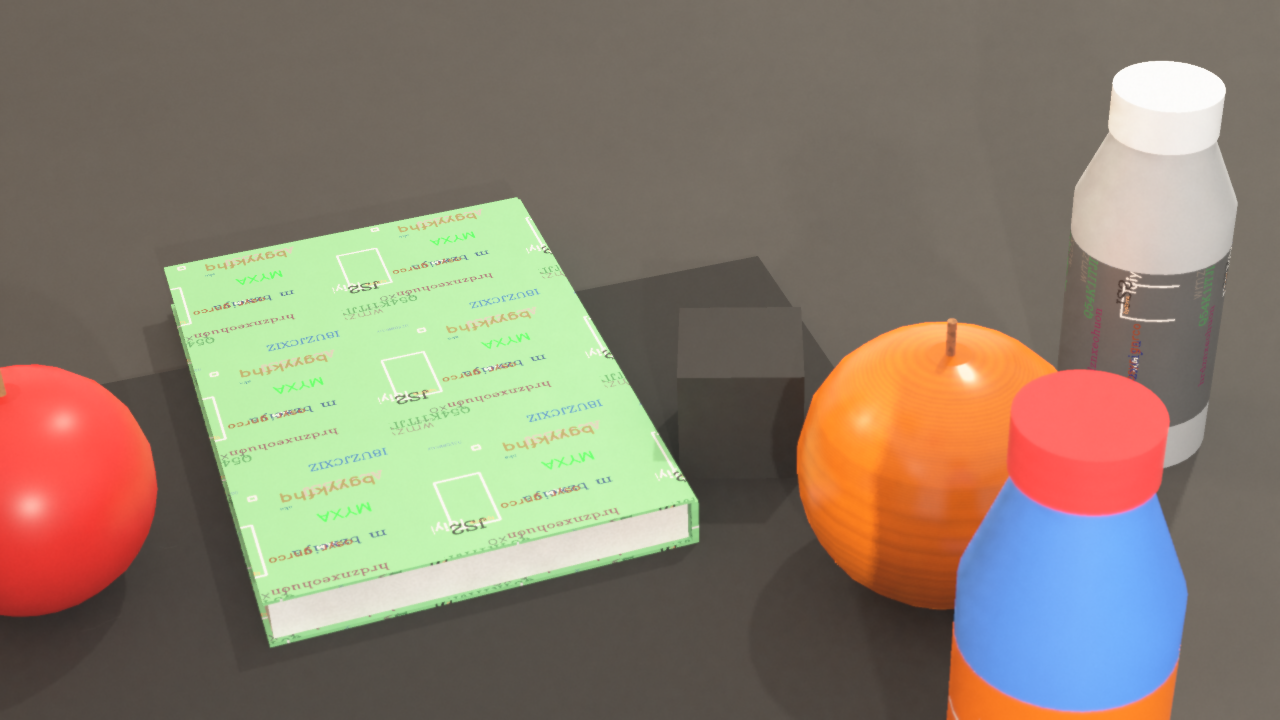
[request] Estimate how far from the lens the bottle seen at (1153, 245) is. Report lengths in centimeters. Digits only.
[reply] 57.9
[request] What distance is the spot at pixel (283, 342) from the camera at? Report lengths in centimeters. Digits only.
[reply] 66.1
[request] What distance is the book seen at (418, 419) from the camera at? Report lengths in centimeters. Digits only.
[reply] 62.5
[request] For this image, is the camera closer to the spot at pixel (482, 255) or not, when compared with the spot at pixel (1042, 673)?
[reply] no
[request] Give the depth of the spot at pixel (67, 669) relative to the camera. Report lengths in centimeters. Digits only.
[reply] 56.5
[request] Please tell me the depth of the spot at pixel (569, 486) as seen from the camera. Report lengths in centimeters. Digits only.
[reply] 59.7
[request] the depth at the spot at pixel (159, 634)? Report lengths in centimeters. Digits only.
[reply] 57.5
